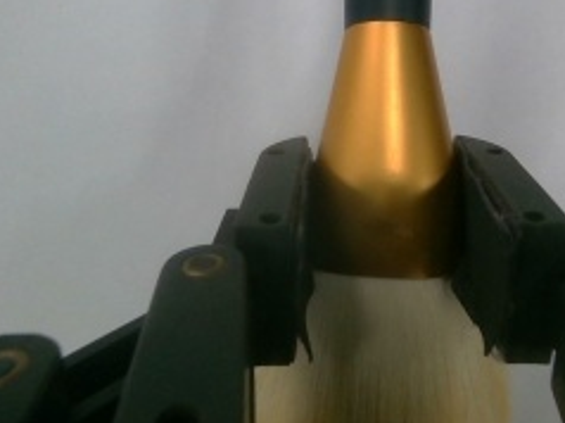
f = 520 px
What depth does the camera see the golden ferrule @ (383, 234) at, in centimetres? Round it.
8 cm
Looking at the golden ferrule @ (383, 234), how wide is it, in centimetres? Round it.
2 cm
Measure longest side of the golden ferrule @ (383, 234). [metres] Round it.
0.04 m
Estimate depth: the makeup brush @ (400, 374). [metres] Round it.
0.08 m
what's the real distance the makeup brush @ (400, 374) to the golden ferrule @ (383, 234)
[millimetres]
20 mm
